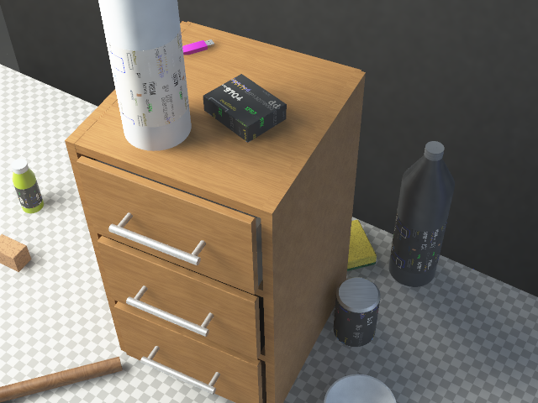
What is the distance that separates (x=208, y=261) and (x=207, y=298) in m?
0.086

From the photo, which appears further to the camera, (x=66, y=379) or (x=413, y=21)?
(x=413, y=21)

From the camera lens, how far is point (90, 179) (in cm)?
104.3

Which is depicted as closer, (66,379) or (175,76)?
(175,76)

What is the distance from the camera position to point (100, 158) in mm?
1022

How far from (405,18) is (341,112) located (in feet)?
1.970

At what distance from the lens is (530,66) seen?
1507 millimetres

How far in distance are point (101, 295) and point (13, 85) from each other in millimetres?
696

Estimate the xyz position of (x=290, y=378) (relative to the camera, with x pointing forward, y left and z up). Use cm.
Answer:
(130.3, -3.5, -29.0)

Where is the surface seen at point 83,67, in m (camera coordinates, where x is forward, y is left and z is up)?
(2.313, 0.539, 0.390)

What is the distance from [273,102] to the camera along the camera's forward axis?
3.403 feet

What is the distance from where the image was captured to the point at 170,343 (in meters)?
1.260

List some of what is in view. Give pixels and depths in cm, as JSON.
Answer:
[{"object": "USB stick", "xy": [197, 47], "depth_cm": 115.6}]

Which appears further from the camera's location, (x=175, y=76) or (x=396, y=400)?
(x=396, y=400)

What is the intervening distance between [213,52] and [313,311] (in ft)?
1.477

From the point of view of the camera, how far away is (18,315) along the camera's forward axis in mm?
1442

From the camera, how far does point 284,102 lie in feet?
3.402

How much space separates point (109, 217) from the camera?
3.559 feet
